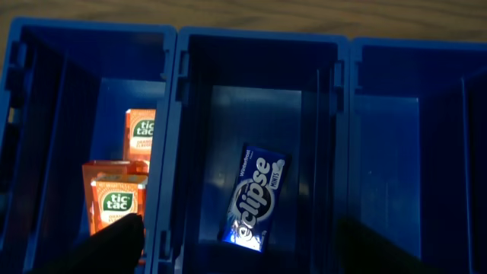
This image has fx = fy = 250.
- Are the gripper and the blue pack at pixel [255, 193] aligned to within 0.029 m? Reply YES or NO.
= NO
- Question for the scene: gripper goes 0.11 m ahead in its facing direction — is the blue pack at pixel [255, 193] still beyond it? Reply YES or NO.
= NO
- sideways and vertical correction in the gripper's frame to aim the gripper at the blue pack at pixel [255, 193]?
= 0.009 m right, 0.058 m down
